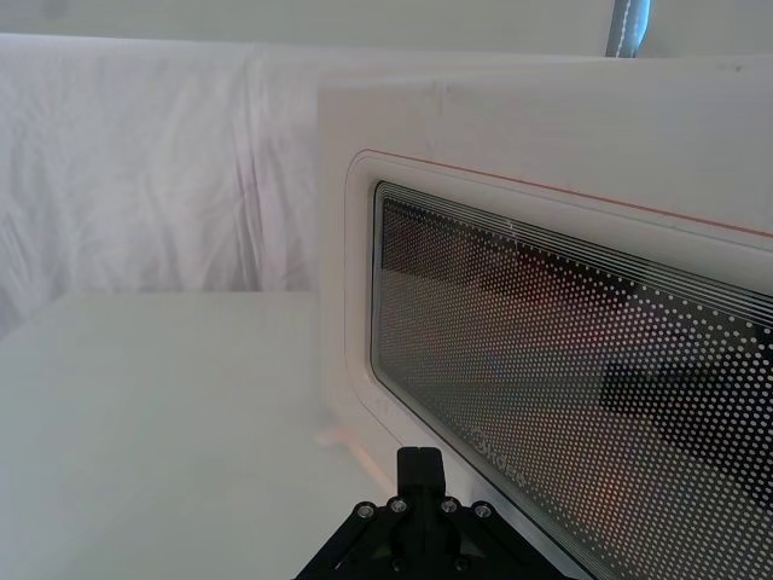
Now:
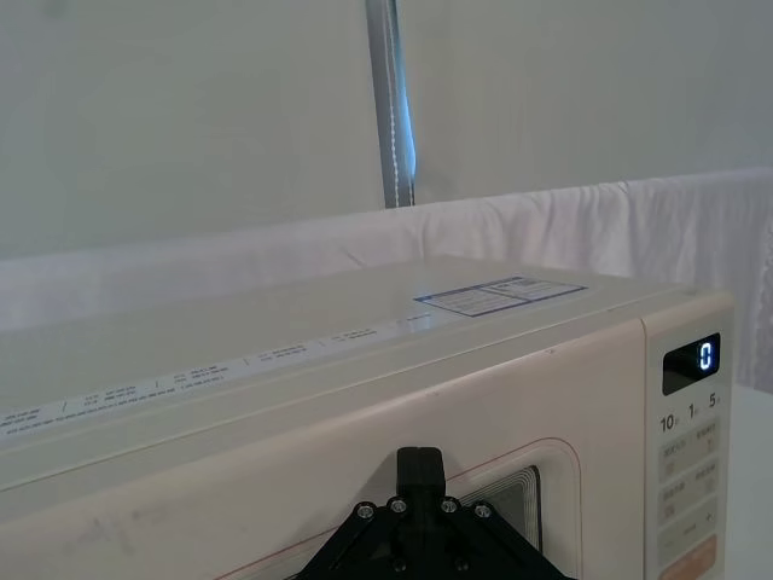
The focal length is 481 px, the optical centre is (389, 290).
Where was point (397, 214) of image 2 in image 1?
[625, 62]
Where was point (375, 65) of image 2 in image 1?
out of view
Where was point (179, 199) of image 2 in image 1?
[432, 36]
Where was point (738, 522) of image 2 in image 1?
out of view
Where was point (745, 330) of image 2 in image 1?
out of view
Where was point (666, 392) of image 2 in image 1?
out of view
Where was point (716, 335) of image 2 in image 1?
out of view
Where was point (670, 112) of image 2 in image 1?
out of view
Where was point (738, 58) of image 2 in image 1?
out of view
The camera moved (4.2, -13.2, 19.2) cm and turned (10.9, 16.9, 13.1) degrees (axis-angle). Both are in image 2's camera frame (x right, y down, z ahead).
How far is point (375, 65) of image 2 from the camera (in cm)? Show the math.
Match in image 1: out of view, so can't triangulate
Depth ≈ 79.8 cm
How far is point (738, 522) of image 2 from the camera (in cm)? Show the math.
Match in image 1: out of view, so can't triangulate
Depth ≈ 43.5 cm
